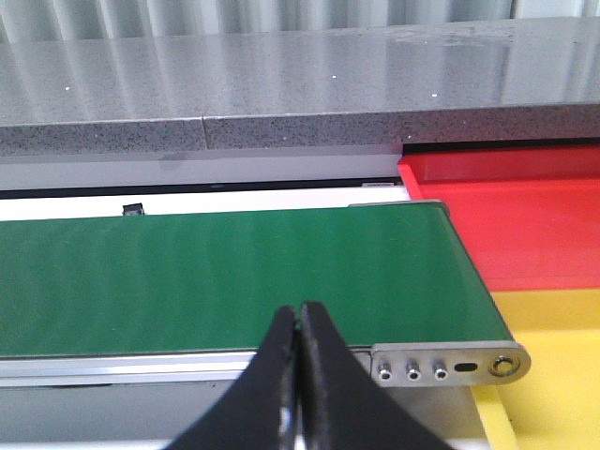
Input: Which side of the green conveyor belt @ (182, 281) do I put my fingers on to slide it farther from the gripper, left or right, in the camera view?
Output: right
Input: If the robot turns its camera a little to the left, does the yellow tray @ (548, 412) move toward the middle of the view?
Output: no
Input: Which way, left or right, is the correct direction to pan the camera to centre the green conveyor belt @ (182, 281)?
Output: left
